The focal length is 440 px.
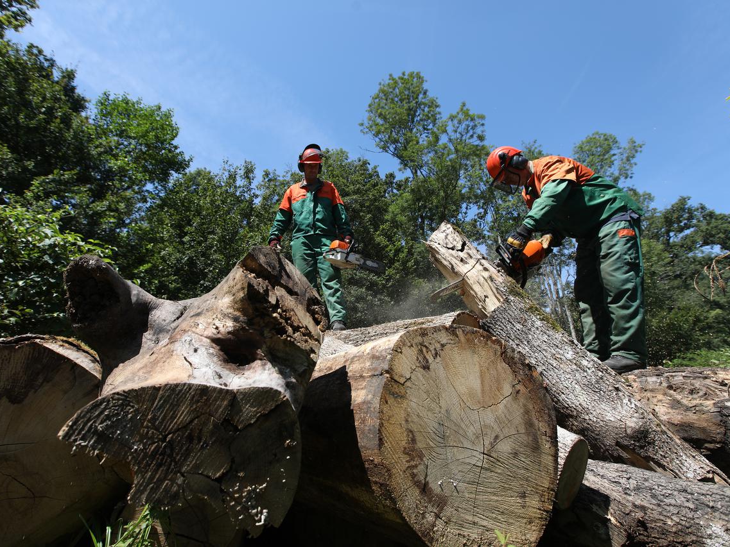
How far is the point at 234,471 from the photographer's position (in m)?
1.05

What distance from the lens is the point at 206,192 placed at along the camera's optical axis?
1777cm

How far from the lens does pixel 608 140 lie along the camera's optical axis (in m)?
29.3

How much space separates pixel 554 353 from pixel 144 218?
60.6 ft

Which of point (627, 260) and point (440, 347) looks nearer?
point (440, 347)

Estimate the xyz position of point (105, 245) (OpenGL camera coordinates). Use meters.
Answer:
(-3.09, 0.34, -5.12)

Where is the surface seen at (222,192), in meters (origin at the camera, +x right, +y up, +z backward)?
(-5.74, 3.28, -17.45)

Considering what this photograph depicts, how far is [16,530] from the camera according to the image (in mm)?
1543

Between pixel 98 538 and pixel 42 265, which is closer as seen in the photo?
pixel 98 538

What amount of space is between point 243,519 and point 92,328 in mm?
922

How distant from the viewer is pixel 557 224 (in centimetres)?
381

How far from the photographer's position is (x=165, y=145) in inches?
924

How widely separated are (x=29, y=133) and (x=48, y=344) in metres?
14.3

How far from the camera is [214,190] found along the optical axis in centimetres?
1739

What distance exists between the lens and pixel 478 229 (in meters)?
27.4

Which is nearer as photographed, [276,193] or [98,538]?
[98,538]

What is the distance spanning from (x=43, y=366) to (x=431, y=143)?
25767 millimetres

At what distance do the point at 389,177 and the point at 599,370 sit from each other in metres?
26.1

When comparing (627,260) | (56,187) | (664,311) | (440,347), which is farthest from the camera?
(664,311)

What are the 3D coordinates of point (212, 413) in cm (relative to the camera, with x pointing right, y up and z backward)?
(-36, -33, -103)

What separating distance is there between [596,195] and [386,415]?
313cm

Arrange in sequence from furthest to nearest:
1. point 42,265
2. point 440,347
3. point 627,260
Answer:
point 42,265 → point 627,260 → point 440,347

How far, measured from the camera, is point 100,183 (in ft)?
45.5
